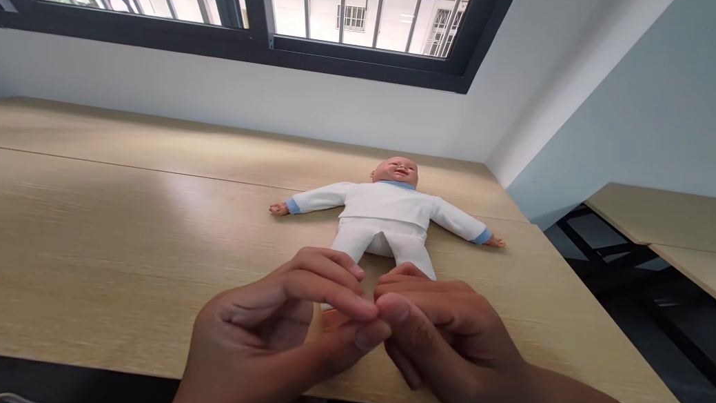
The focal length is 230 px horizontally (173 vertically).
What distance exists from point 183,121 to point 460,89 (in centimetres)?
97.2

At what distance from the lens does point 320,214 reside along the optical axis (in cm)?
48.7

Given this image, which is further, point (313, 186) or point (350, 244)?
point (313, 186)

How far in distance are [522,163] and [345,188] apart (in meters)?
0.53

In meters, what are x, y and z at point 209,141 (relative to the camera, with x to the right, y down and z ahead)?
(-0.474, -0.258, 0.733)

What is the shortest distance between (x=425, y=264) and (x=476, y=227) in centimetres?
17.6

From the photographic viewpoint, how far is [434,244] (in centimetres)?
45.2

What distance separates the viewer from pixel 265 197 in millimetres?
524

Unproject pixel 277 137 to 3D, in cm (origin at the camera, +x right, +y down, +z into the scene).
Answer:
(-28.6, -30.5, 80.2)

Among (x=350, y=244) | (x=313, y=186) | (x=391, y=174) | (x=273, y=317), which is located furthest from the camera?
(x=313, y=186)

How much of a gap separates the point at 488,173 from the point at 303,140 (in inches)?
26.41

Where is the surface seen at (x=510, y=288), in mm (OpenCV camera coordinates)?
(255, 192, 380)

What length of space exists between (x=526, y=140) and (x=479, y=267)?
1.729ft

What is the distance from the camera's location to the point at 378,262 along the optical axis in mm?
418

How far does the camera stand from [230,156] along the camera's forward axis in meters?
0.67

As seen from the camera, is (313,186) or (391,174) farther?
(313,186)

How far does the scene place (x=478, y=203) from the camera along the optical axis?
0.59 meters

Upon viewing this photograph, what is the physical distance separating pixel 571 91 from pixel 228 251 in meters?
0.86

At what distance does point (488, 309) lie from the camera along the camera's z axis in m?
0.11

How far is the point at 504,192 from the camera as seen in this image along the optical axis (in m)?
0.66

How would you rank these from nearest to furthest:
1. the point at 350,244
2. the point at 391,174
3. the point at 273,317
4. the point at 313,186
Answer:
the point at 273,317, the point at 350,244, the point at 391,174, the point at 313,186

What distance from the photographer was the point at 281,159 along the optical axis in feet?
2.23
